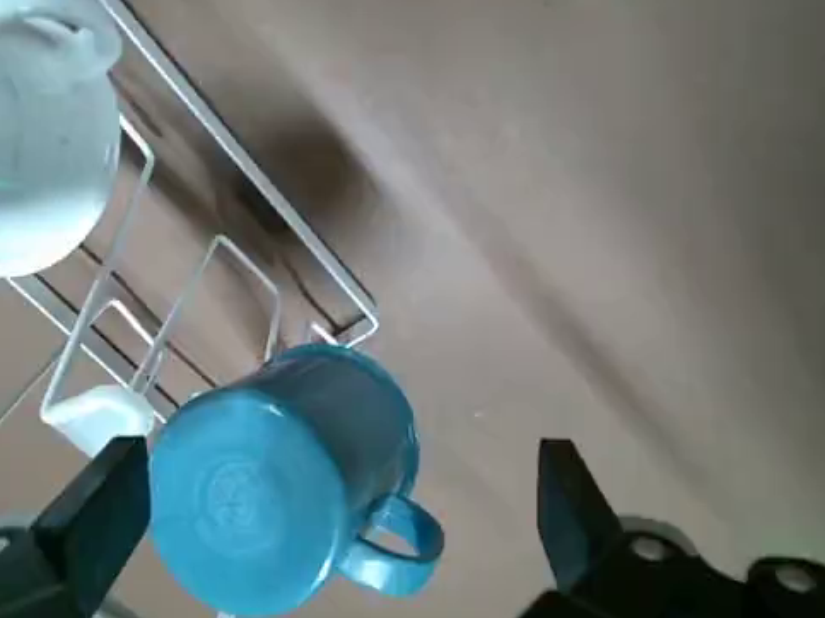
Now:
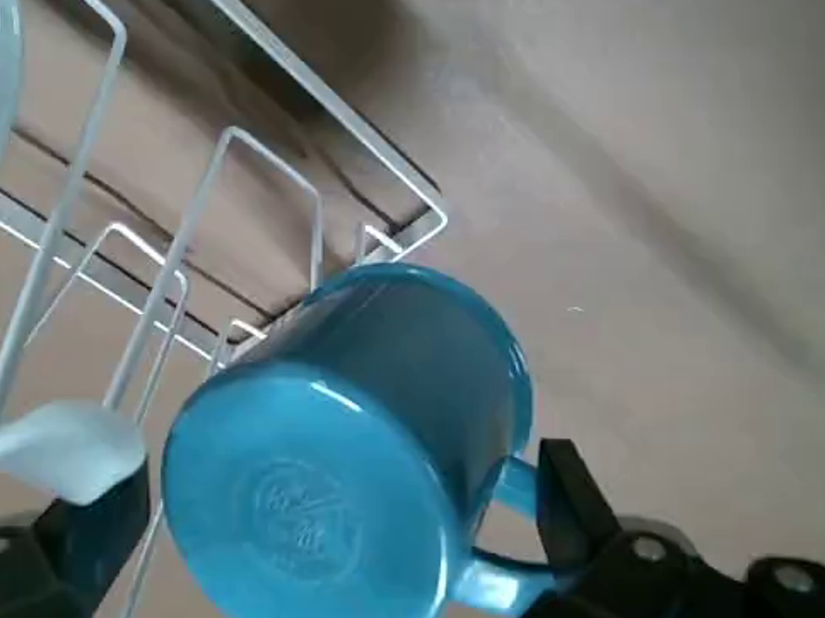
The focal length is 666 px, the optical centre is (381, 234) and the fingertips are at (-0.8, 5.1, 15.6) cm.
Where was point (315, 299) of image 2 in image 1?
[270, 363]
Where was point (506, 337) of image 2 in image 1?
[408, 415]
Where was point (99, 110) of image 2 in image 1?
[128, 215]
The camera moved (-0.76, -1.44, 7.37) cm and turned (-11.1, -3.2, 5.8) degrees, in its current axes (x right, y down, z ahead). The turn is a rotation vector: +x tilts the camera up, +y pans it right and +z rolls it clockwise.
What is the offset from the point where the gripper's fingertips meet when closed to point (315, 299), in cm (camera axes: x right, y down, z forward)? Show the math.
In image 1: (270, 363)
Lens distortion: small
With the camera's turn undone = (270, 363) rotated by (11.1, 3.2, -5.8) degrees = (317, 240)
Disparity in y = 240 - 299 = -59 px
Pixels from centre = 240 - 234 = 6 px
Depth = (focal length * move down - pixels from centre * move ahead) / disparity = (666 * (-1.44) - 6 * 7.37) / (-59) = (-959.04 - 44.22) / (-59) = -1003.26 / (-59) = 17.0 cm
Right of the camera = (x - centre x) * depth / focal length = (315 - 381) * 17.0 / 666 = -1.7 cm
Down from the camera = (y - centre y) * depth / focal length = (299 - 234) * 17.0 / 666 = 1.7 cm
Offset = (right, down, depth) - fingertips = (-1.7, 1.7, 17.0) - (-0.8, 5.1, 15.6) = (-0.9, -3.4, 1.4) cm
Between the fingers? no
